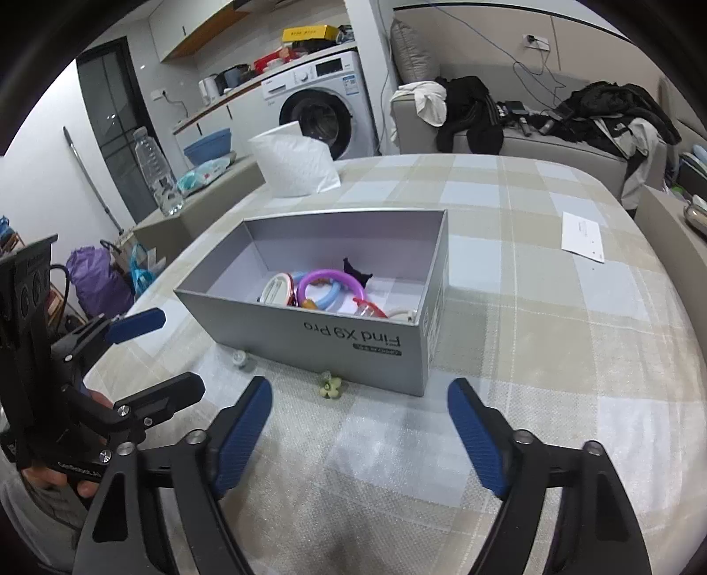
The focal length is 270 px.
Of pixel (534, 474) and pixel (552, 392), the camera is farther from pixel (552, 392).
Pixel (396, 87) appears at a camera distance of 105.8 cm.
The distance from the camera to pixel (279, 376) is 17.7 cm.
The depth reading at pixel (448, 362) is 15.9 cm.
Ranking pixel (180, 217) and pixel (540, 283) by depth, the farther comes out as pixel (180, 217).
